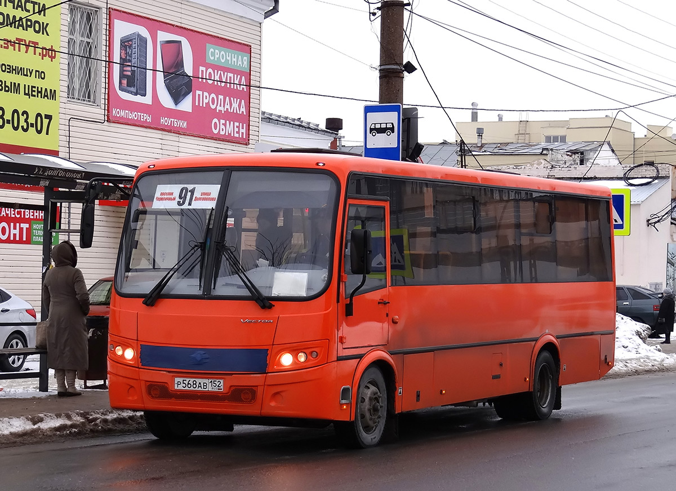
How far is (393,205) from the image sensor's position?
33.6 ft

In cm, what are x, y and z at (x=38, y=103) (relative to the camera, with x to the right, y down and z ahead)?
(-601, -285, 2073)

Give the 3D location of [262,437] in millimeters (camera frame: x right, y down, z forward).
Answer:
(-791, 2021, 10875)

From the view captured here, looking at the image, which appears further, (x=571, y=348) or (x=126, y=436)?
(x=571, y=348)

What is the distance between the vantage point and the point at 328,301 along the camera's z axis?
9062mm

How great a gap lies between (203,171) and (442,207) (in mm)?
2789

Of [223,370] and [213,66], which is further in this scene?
[213,66]

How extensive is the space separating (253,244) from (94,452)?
2.36 meters

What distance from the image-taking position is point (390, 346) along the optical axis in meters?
9.98

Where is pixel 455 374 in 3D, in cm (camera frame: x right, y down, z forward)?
(127, 139, 1116)

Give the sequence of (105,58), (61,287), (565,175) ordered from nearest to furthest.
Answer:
(61,287) < (105,58) < (565,175)

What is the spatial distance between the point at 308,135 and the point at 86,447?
31534mm

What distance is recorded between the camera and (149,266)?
9.66 m

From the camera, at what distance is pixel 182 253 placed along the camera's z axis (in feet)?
31.0

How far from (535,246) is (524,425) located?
2.23 metres

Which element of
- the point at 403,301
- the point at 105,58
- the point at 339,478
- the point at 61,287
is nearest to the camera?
the point at 339,478

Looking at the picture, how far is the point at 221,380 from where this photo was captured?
902 cm

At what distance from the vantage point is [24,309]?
17.9m

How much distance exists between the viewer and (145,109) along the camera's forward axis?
23.3m

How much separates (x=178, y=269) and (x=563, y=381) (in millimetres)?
6382

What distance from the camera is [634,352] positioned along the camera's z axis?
82.0 ft

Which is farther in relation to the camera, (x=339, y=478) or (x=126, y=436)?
(x=126, y=436)

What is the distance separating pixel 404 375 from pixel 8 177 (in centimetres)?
548
